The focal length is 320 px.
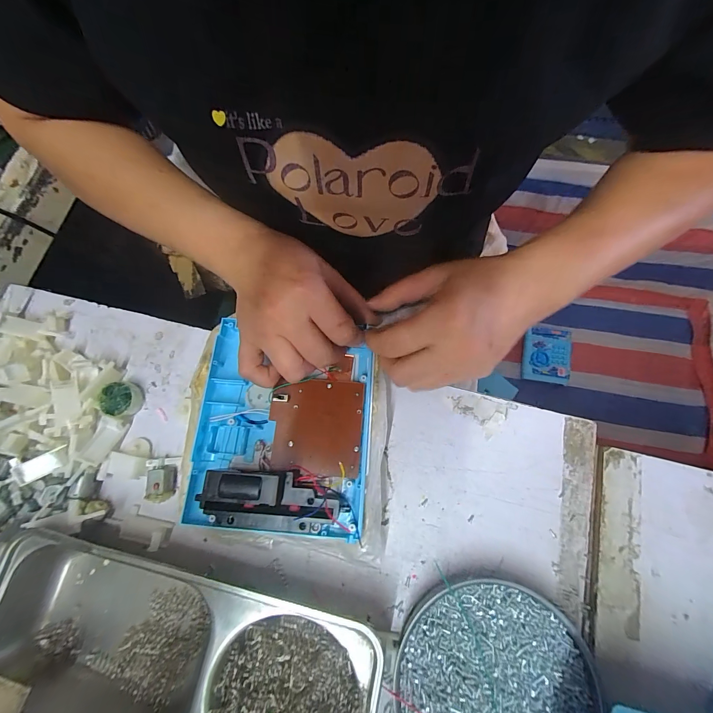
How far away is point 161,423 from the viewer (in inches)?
11.70

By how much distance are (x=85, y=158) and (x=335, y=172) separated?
0.226 m

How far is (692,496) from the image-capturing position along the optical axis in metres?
0.256

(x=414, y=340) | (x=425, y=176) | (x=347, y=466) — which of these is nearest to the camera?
(x=425, y=176)

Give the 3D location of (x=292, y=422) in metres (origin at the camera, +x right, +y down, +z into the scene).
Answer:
(-0.051, 0.052, 0.252)

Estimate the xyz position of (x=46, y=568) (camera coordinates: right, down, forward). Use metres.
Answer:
(-0.240, 0.165, 0.247)

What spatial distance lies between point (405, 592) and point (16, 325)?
43.3 centimetres

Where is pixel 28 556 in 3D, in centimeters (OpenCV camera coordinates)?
(-24.4, 14.9, 23.7)

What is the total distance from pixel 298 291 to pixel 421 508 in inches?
8.00

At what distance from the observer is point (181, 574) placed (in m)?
0.227

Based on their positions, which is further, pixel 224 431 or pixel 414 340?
pixel 224 431

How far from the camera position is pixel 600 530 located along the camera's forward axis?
0.825 feet

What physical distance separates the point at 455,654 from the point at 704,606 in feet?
0.613

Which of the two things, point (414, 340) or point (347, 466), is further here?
point (347, 466)

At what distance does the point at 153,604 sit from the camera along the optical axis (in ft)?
0.817

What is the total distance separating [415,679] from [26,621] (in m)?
0.294

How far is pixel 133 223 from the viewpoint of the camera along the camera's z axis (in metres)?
0.271

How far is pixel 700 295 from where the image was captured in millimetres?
959

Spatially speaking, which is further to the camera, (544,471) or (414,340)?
(544,471)

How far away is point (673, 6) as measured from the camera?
139 mm

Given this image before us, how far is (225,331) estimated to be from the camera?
276mm

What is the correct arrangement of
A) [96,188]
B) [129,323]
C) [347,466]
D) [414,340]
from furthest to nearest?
[129,323] > [96,188] > [347,466] > [414,340]

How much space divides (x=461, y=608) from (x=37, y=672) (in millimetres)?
320
